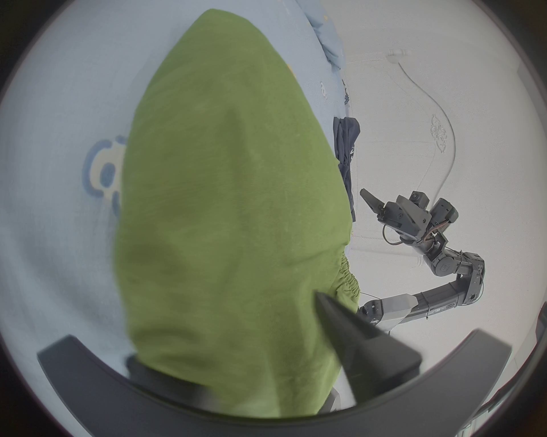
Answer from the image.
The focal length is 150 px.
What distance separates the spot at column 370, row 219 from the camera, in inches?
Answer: 28.1in.
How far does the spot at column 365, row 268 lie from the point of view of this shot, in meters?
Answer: 0.724m.
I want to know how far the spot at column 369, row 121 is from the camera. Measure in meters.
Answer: 0.669m.
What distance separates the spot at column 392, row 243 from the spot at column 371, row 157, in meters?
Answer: 0.477m.
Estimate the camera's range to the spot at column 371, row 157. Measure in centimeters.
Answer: 69.2cm.
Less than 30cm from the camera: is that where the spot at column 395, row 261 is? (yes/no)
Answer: No.
